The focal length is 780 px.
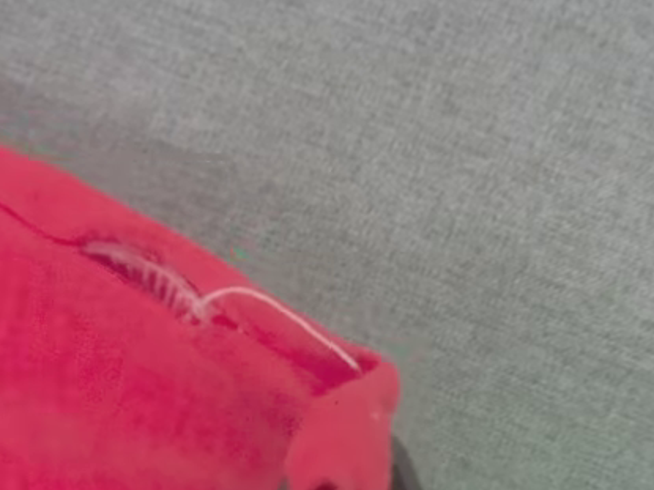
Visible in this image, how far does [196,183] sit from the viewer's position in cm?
16.2

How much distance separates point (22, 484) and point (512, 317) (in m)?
0.099

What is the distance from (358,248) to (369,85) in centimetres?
3.6

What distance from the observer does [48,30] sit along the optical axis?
0.173 metres

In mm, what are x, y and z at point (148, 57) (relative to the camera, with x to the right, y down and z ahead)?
(-38, -40, 171)

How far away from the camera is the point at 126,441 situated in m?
0.141

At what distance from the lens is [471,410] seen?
5.87 inches

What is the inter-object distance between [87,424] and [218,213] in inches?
1.93

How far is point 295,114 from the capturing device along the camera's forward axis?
16.7 cm

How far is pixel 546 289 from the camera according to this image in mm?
155

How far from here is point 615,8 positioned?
17.4 centimetres

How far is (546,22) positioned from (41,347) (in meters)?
0.124

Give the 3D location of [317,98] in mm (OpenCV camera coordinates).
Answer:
(-2, -30, 168)

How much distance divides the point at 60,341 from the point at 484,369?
8.1cm

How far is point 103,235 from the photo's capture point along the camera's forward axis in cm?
14.5

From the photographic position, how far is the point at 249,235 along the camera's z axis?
159 millimetres

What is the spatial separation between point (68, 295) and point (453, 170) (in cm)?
8.0

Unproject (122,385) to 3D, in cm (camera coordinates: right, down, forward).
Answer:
(-3.8, 2.6, 14.2)
